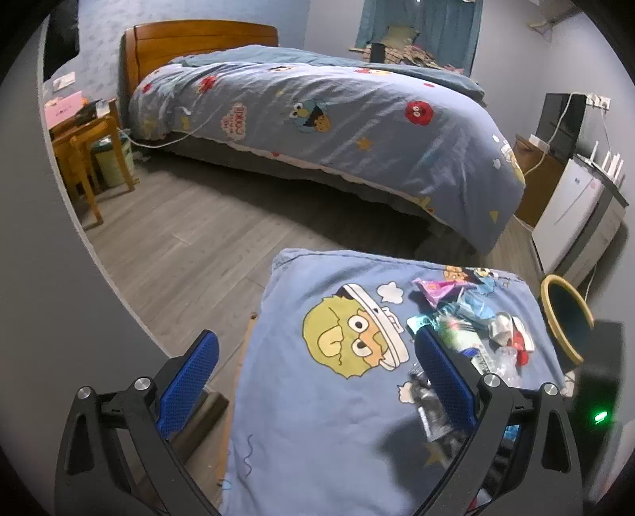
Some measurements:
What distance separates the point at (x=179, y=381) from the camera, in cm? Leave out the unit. 7.0
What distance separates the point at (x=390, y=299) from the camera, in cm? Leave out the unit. 35.8
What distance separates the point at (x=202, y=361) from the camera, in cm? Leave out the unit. 8.9
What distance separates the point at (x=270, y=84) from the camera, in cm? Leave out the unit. 67.4
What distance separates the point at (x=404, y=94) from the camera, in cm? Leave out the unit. 53.2
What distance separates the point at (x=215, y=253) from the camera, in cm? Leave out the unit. 70.2
